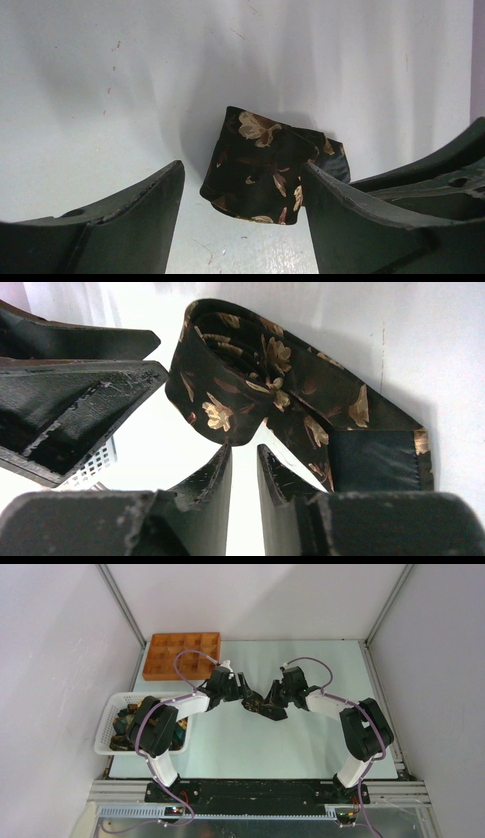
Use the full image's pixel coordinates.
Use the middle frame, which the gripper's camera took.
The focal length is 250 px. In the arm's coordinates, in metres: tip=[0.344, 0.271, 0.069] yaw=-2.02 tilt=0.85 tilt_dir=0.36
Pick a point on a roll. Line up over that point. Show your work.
Roll: at (240, 378)
Spot straight below the gripper: (289, 424)
Gap right in the picture ≈ -0.005 m
Gap up in the picture ≈ 0.042 m
Picture right, in the arm's axes = (cos(yaw), sin(yaw)) = (cos(-2.02), sin(-2.02)) = (-0.434, -0.901)
Picture up, in the arm's axes = (-sin(yaw), cos(yaw)) = (0.901, -0.434)
Move = gap right × picture right + gap up × picture up = -0.005 × (-0.434, -0.901) + 0.042 × (0.901, -0.434) = (0.040, -0.014) m
Target = tip + move = (0.344, 0.271) + (0.040, -0.014) = (0.384, 0.257) m
Distance to move = √(0.040² + (-0.014)²) = 0.042 m
Already lined up (within 0.02 m)? 0.042 ≥ 0.02, so no
